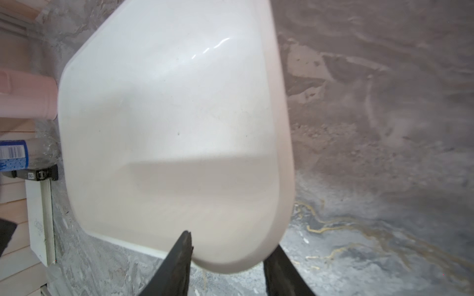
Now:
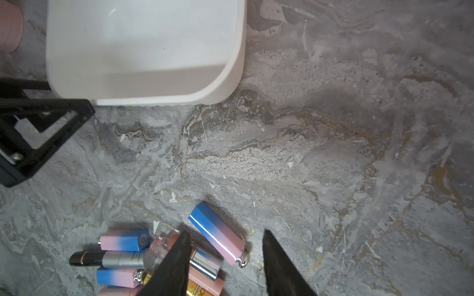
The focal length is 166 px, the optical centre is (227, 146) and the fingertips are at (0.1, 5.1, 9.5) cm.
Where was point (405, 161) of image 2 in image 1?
out of view
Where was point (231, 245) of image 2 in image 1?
out of view
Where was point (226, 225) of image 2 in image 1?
out of view
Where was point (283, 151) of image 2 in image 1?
[342, 280]
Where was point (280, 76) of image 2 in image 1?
[329, 165]
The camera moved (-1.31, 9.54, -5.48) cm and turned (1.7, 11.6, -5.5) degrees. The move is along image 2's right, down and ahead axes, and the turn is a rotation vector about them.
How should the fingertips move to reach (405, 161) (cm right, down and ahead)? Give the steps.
Same point in image 1: out of view, so can't triangulate
Depth ≈ 15.3 cm
Right of the camera = (x - centre x) × depth / focal length = (405 - 227) × 15.3 / 166 = 16.4 cm
Down from the camera = (y - centre y) × depth / focal length = (161 - 146) × 15.3 / 166 = 1.4 cm
Offset = (right, down, depth) - fingertips = (16.4, 1.4, 15.3) - (0.1, 5.1, 9.5) = (16.3, -3.7, 5.8) cm
Between the fingers? no
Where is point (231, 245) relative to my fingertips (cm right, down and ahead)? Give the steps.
Same point in image 1: out of view, so can't triangulate
Depth ≈ 18.7 cm
Right of the camera ≈ 0.5 cm
Down from the camera ≈ 10.4 cm
Offset = (right, down, depth) - fingertips = (0.5, 10.4, 18.7) - (0.1, 5.1, 9.5) = (0.4, 5.3, 9.2) cm
Between the fingers? no
